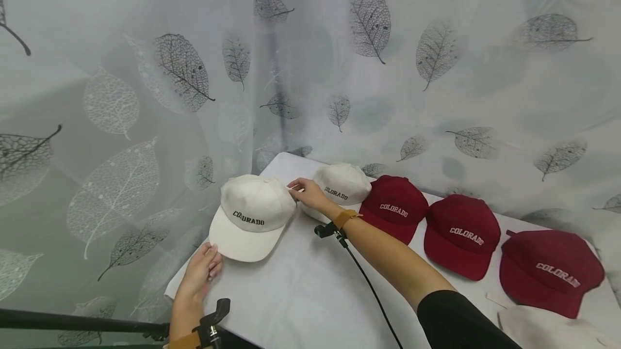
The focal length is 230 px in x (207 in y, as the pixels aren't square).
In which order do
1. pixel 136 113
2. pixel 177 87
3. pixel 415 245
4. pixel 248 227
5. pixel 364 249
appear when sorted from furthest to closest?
pixel 415 245 > pixel 248 227 > pixel 364 249 > pixel 177 87 > pixel 136 113

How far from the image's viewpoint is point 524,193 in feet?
2.096

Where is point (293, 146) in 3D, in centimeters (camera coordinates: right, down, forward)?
(-5.8, -11.7, 87.6)

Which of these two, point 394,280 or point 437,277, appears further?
point 394,280

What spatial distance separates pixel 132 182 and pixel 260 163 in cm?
52.3

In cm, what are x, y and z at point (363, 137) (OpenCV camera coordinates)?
(17.6, -13.1, 73.7)

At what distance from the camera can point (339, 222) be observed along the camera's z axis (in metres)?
0.510

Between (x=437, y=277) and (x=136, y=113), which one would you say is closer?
(x=136, y=113)

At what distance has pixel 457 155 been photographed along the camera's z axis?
0.661 m

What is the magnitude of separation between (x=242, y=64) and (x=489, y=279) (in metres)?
0.834

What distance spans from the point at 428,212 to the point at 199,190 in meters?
0.634

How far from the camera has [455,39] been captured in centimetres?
47.0

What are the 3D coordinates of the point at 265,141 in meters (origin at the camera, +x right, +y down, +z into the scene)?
(-0.153, -0.131, 0.823)

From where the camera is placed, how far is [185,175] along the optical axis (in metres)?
0.458

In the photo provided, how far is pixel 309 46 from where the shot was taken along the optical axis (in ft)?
1.975

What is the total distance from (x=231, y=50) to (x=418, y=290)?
609 millimetres

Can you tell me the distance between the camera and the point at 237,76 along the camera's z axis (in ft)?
1.739

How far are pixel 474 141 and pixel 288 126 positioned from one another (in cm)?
55.9

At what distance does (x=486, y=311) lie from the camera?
527 mm

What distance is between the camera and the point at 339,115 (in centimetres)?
70.7

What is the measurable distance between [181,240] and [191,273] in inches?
4.13

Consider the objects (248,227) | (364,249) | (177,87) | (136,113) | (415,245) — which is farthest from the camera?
(415,245)

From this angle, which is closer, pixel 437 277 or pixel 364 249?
pixel 437 277
